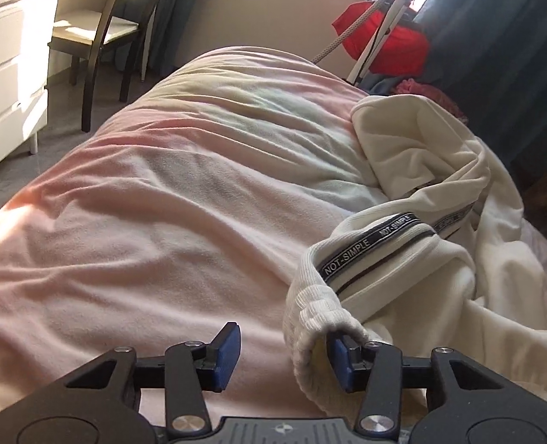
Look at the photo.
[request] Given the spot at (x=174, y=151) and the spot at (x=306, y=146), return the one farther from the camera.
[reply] spot at (x=306, y=146)
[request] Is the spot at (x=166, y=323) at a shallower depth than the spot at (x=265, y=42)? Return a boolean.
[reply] true
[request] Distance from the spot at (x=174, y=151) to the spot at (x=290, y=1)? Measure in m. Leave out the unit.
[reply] 1.547
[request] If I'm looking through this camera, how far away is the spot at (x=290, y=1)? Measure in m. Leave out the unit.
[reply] 1.368
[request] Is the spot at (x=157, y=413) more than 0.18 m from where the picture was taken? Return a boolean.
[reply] false
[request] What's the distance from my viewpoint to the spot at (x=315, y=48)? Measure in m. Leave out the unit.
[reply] 1.500
